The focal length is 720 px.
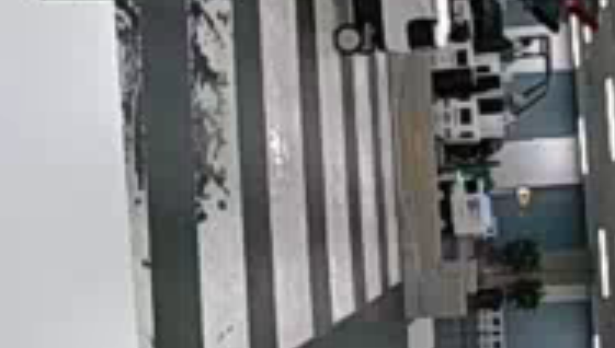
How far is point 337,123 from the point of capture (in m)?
4.467

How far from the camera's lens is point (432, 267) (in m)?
7.418

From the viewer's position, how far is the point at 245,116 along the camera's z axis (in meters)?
2.988

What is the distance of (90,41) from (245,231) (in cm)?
235.6

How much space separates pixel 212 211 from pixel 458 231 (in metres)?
6.797

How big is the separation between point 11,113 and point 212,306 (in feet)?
7.018

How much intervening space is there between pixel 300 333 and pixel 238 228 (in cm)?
90.3

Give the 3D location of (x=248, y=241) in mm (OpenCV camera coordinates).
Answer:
(-226, 271, 2916)

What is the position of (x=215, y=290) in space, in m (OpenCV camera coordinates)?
(-0.314, 0.413, 2.584)

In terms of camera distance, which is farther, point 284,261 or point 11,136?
point 284,261

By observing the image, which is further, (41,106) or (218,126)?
(218,126)

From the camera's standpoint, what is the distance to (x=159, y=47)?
2.326 m

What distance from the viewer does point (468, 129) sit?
9.148 m

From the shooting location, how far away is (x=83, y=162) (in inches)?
21.59

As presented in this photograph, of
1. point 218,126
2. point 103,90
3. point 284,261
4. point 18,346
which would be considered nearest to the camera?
point 18,346

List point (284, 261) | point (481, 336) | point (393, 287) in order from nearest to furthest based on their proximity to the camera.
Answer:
1. point (284, 261)
2. point (393, 287)
3. point (481, 336)

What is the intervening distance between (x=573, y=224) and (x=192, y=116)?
11559 millimetres

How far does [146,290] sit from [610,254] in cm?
1070.3

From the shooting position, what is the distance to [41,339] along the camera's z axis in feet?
1.601

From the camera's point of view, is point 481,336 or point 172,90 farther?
point 481,336

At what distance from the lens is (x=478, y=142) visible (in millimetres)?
10171

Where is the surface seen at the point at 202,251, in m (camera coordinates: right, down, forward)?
(-0.348, 0.265, 2.510)

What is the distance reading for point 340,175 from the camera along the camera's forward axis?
14.551 feet
